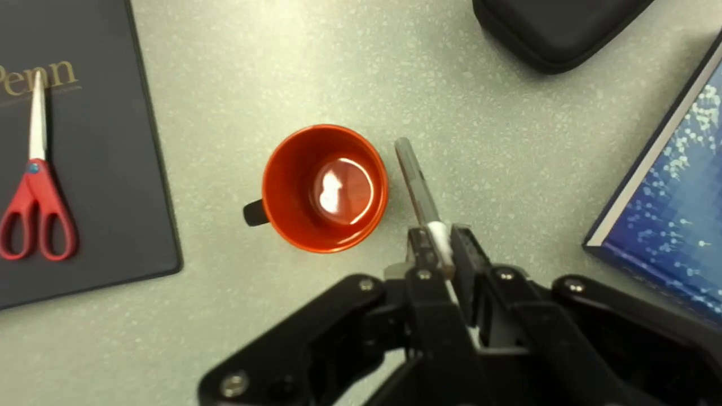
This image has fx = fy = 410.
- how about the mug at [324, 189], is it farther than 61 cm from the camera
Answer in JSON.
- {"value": false}
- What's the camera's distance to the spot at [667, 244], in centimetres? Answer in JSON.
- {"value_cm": 29.1}
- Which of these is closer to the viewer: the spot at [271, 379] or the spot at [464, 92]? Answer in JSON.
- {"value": "spot at [271, 379]"}
